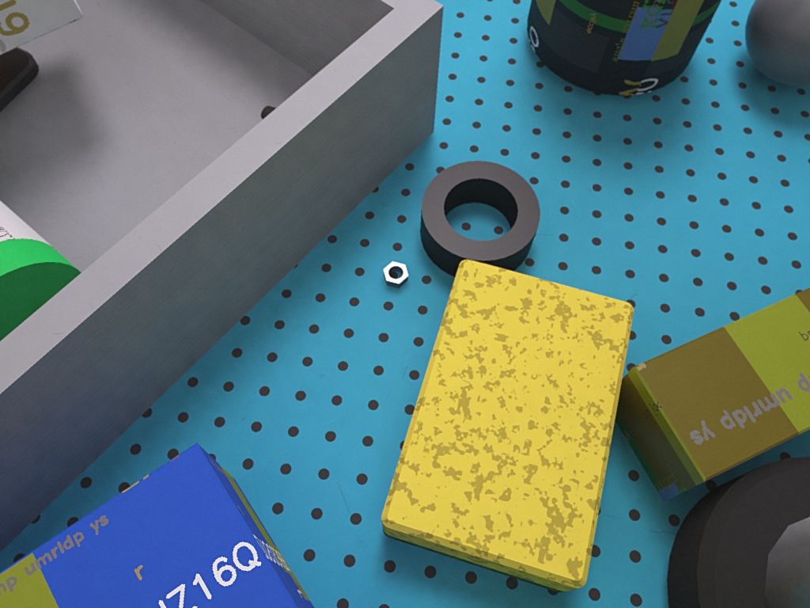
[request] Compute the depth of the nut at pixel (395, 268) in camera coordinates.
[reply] ~30.0 cm.
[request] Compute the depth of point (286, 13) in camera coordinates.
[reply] ~32.1 cm.
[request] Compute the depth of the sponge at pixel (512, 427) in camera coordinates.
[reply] ~24.2 cm.
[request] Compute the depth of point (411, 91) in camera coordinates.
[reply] ~29.1 cm.
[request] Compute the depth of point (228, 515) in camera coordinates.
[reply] ~20.1 cm.
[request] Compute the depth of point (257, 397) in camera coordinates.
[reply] ~27.6 cm.
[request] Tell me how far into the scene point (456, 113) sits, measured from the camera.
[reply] ~34.1 cm.
